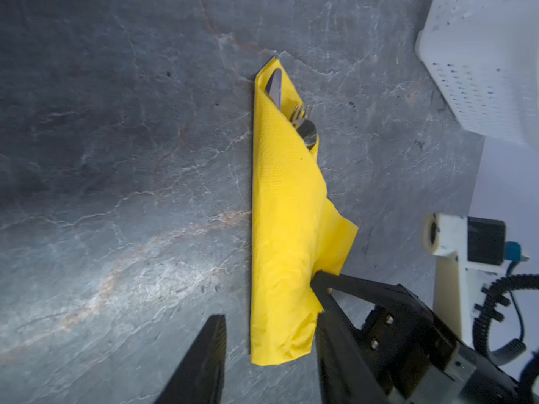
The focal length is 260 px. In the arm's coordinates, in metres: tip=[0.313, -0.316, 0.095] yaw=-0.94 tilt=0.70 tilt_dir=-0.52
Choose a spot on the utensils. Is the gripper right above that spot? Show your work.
Utensils: at (305, 129)
Spot straight below the gripper: (184, 252)
Gap right in the image ≈ 0.082 m
Gap up in the image ≈ 0.069 m
Image right, in the arm's axes = (cos(yaw), sin(yaw)) = (cos(-0.94), sin(-0.94)) = (0.590, -0.808)
Image up, in the arm's axes = (-sin(yaw), cos(yaw)) = (0.808, 0.590)
Move = gap right · image right + gap up · image up = 0.082 · (0.590, -0.808) + 0.069 · (0.808, 0.590) = (0.104, -0.026) m
Target = tip + move = (0.313, -0.316) + (0.104, -0.026) = (0.417, -0.342) m
Length of the move = √(0.104² + (-0.026)²) = 0.107 m
Lined up (within 0.02 m)? 0.107 ≥ 0.02, so no
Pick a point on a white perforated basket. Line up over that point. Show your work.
White perforated basket: at (508, 50)
Spot straight below the gripper: (184, 252)
Gap right in the image ≈ 0.222 m
Gap up in the image ≈ 0.123 m
Image right, in the arm's axes = (cos(yaw), sin(yaw)) = (cos(-0.94), sin(-0.94)) = (0.590, -0.808)
Image up, in the arm's axes = (-sin(yaw), cos(yaw)) = (0.808, 0.590)
Move = gap right · image right + gap up · image up = 0.222 · (0.590, -0.808) + 0.123 · (0.808, 0.590) = (0.230, -0.107) m
Target = tip + move = (0.313, -0.316) + (0.230, -0.107) = (0.543, -0.423) m
Length of the move = √(0.230² + (-0.107)²) = 0.254 m
Lined up already (within 0.02 m)? 0.254 ≥ 0.02, so no
